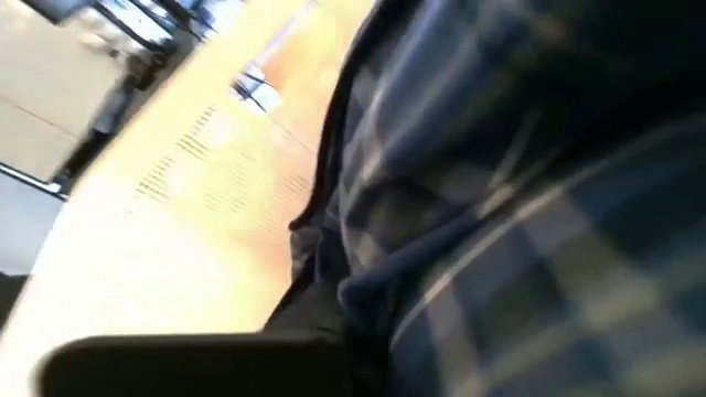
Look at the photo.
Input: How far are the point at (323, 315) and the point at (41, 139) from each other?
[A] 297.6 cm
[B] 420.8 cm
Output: [A]
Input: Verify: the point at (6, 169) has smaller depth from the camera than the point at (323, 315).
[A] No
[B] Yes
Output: [A]
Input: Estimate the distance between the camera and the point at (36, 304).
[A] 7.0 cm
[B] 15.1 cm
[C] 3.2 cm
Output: [B]
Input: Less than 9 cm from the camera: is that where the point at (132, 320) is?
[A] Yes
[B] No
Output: [B]
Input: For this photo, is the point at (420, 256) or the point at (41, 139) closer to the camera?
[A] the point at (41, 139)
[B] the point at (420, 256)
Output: [B]
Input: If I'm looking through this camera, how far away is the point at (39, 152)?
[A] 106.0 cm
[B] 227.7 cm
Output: [B]
